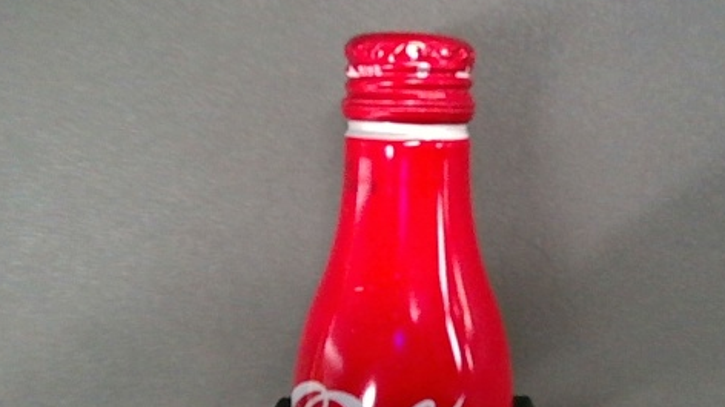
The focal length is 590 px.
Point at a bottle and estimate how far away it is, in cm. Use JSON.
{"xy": [401, 398], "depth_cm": 11.2}
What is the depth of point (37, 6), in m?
0.150
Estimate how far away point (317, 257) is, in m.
0.163
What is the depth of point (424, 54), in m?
0.113
